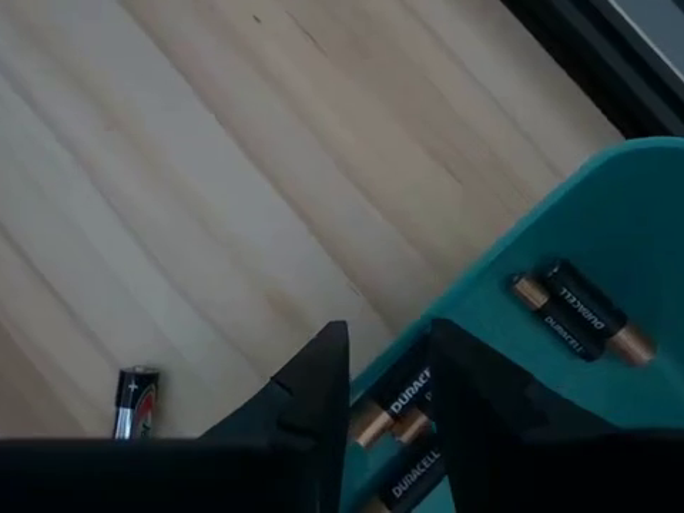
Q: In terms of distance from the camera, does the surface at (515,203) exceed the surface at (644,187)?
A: Yes.
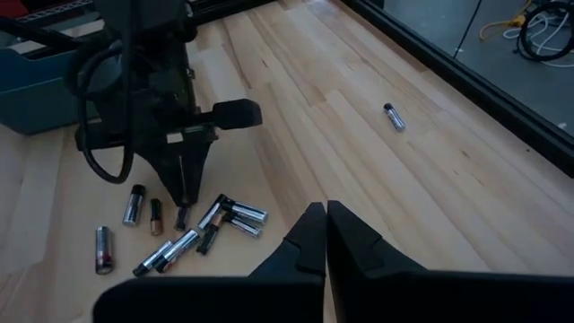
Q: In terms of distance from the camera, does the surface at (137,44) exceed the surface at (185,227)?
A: No.
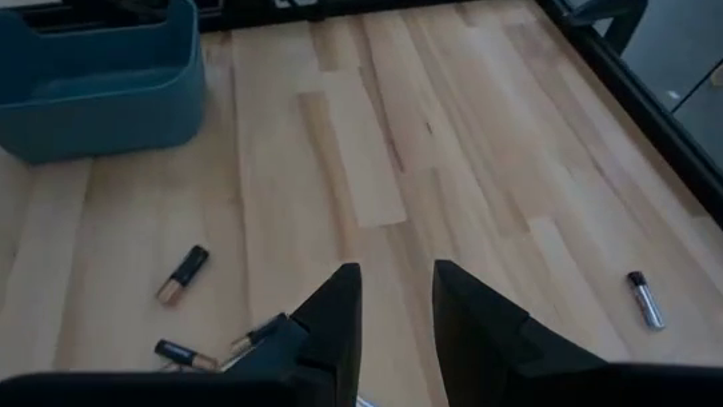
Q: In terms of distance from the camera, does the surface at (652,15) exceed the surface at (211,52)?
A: Yes.
